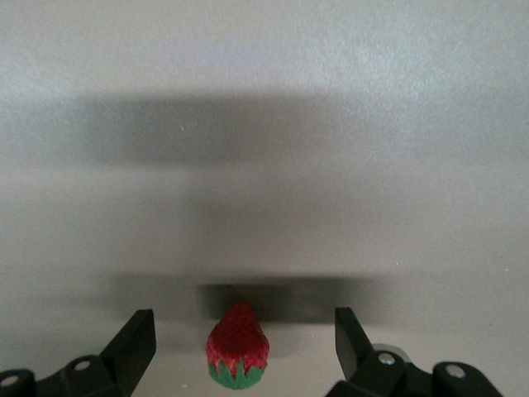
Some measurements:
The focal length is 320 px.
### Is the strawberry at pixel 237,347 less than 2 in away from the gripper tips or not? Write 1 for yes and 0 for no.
1

